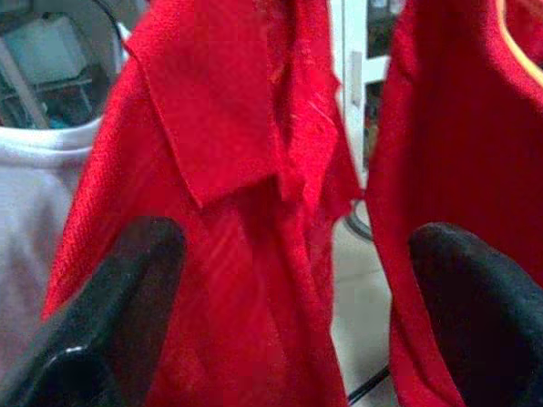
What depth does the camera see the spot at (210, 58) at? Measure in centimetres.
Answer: 11.3 centimetres.
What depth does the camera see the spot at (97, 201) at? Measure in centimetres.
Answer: 8.6 centimetres.
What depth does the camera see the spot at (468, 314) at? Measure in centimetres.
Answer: 7.5 centimetres.
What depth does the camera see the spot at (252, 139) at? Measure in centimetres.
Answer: 13.2 centimetres.
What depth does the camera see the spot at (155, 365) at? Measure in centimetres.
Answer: 7.9 centimetres.
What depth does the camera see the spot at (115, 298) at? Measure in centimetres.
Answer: 6.3 centimetres.
